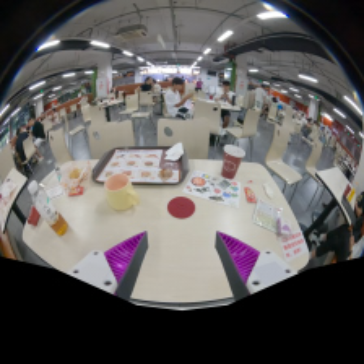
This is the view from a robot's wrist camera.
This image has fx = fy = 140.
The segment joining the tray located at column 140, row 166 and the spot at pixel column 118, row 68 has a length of 329.2 inches.
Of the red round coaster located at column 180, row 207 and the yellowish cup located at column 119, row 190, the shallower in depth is the yellowish cup.
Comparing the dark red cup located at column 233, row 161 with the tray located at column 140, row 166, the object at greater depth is the tray.
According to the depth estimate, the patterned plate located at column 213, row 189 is 21.0 inches from the camera.
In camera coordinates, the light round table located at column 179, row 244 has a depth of 14.1 inches.
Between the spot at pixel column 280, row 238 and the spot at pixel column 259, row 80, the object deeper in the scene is the spot at pixel column 259, row 80.
